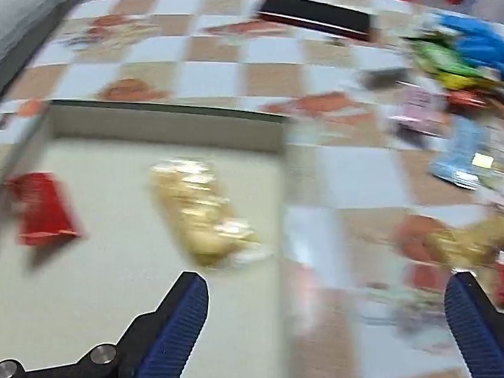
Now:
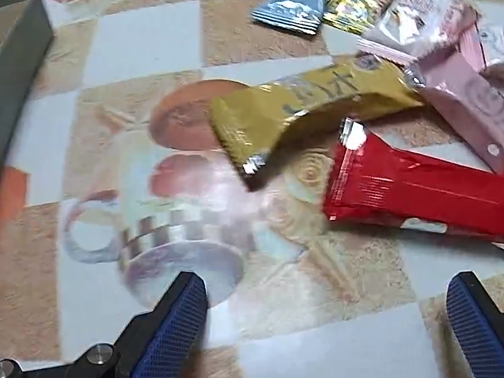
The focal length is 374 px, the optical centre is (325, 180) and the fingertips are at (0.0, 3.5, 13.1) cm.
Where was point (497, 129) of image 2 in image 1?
out of view
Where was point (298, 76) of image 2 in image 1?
[476, 224]
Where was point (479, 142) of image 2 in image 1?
out of view
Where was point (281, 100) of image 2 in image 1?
[473, 239]
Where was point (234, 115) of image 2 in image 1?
[450, 245]
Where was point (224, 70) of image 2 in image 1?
[428, 210]
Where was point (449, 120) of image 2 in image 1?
out of view
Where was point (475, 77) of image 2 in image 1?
out of view
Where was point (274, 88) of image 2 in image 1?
[467, 230]
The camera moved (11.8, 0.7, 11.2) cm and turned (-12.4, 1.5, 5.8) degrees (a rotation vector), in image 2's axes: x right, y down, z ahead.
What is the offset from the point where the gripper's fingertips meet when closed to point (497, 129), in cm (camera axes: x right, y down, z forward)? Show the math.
Same point in image 1: out of view, so can't triangulate
Estimated depth ≈ 15.3 cm
Right of the camera ≈ 7.7 cm
Down from the camera ≈ -2.3 cm
Offset = (right, down, depth) - fingertips = (7.7, -2.3, 15.3) - (0.0, 3.5, 13.1) = (7.7, -5.8, 2.2) cm
Between the fingers? no
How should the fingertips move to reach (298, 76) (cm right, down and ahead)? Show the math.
Same point in image 1: (476, 224)
Lens distortion: too large to triangulate
Estimated depth ≈ 15.1 cm
Right of the camera = (x - centre x) * depth / focal length = (298 - 325) * 15.1 / 374 = -1.1 cm
Down from the camera = (y - centre y) * depth / focal length = (76 - 180) * 15.1 / 374 = -4.2 cm
Offset = (right, down, depth) - fingertips = (-1.1, -4.2, 15.1) - (0.0, 3.5, 13.1) = (-1.1, -7.7, 2.0) cm
Between the fingers? no
